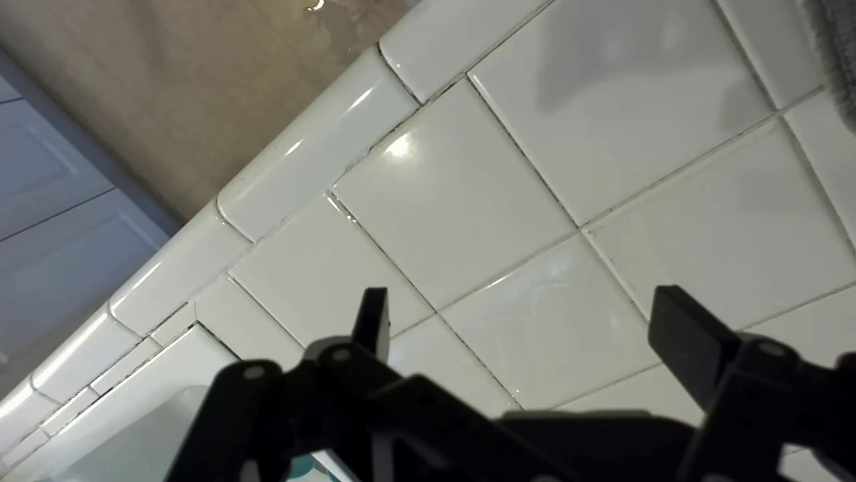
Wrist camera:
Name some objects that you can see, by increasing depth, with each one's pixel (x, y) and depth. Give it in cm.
white cabinet: [55, 272]; 114.7 cm
white cabinet: [43, 175]; 122.8 cm
white cabinet: [7, 93]; 126.3 cm

